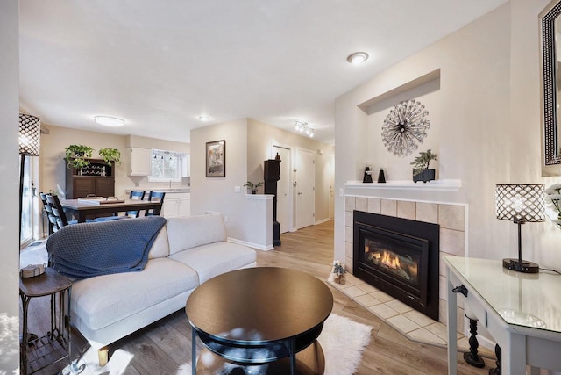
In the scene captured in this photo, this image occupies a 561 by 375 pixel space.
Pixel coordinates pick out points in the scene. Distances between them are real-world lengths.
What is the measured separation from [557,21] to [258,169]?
3968 millimetres

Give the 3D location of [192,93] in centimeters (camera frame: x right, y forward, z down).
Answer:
(-124, 327, -133)

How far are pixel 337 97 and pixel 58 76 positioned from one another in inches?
139

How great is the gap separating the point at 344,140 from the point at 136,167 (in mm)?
5535

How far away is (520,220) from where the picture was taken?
4.02 ft

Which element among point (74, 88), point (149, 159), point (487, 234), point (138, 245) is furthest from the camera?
point (149, 159)

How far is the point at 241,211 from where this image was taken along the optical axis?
14.8ft

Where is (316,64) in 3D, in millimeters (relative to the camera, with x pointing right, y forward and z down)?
(378, 2465, -1307)

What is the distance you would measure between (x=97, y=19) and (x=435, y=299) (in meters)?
3.57

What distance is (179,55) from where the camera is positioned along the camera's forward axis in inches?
90.4

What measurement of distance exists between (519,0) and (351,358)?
2600 millimetres

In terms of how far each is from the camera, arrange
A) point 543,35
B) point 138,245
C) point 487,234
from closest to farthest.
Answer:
point 543,35 < point 487,234 < point 138,245

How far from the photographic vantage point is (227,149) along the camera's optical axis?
471 centimetres

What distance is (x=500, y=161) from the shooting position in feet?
5.31

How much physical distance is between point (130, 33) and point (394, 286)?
3.39 m

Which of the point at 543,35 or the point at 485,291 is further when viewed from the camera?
the point at 543,35

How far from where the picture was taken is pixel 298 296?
1431 millimetres

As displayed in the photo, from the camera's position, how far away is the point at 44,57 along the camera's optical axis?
92.2 inches

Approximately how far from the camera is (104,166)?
561 centimetres

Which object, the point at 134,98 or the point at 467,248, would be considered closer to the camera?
the point at 467,248

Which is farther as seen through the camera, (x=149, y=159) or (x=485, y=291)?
(x=149, y=159)

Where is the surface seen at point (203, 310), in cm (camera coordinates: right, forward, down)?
(-42, 126, 67)

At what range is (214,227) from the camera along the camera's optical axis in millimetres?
2805
